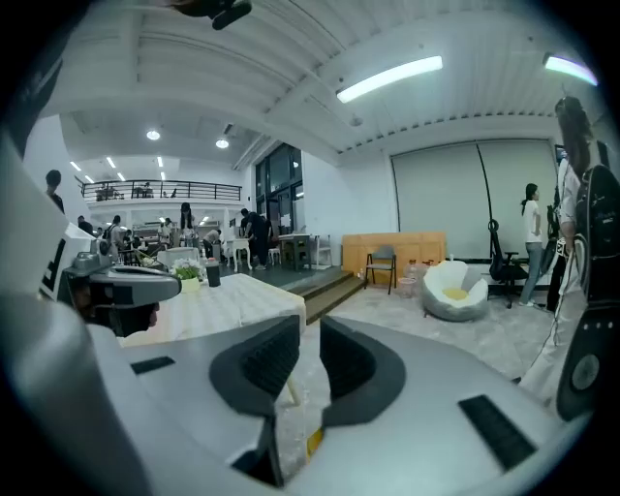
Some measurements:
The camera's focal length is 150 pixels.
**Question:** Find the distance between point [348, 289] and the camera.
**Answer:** The z-distance from the camera to point [348, 289] is 231.0 cm.

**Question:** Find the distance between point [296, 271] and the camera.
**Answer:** The z-distance from the camera to point [296, 271] is 300.9 cm.

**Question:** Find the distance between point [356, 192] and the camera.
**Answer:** The z-distance from the camera to point [356, 192] is 298.5 cm.

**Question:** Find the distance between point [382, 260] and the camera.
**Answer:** The z-distance from the camera to point [382, 260] is 261.4 cm.

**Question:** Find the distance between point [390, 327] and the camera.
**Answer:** The z-distance from the camera to point [390, 327] is 128.3 cm.

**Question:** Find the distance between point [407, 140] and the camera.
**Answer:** The z-distance from the camera to point [407, 140] is 209.2 cm.

